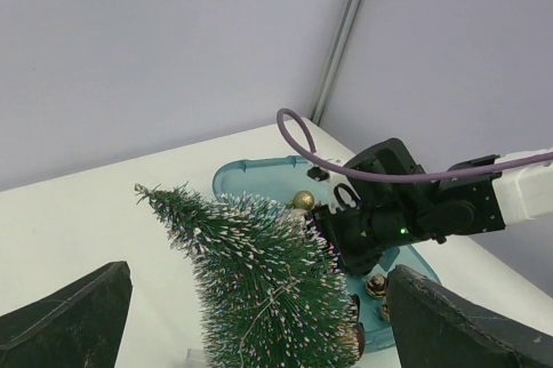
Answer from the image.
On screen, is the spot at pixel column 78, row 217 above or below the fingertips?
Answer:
above
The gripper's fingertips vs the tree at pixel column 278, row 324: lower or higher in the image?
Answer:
higher
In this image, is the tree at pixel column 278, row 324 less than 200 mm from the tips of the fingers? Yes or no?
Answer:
yes
